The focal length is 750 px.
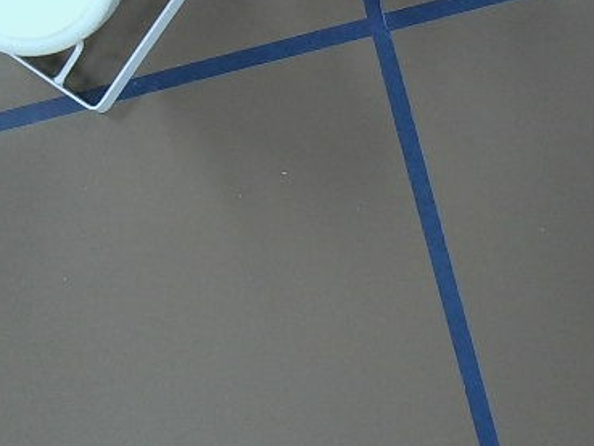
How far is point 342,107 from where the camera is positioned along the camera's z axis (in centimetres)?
38.8

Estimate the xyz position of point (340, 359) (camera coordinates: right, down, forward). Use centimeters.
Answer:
(2.3, 7.1, 39.4)

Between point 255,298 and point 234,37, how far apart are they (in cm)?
13.7

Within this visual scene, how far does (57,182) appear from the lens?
397mm

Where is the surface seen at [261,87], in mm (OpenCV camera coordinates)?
(-19, -71, 390)

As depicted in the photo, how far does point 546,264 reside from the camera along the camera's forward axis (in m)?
0.39

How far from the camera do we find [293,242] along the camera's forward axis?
39.2 centimetres

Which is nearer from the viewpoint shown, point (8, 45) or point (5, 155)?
point (8, 45)

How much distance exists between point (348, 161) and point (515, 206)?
90mm

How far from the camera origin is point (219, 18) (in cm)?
38.9

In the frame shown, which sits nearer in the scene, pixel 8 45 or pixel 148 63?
pixel 8 45

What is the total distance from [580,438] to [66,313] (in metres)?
0.27

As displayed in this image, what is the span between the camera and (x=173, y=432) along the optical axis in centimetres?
40.0

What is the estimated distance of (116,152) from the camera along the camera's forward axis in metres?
0.40

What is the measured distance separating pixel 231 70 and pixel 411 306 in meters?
0.15

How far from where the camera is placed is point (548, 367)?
1.277 ft

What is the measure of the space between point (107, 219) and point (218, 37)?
112mm

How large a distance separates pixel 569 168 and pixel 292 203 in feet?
0.48

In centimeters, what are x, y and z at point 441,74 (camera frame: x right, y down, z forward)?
(7.6, -7.7, 38.5)

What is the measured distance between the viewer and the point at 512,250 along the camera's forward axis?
387 millimetres
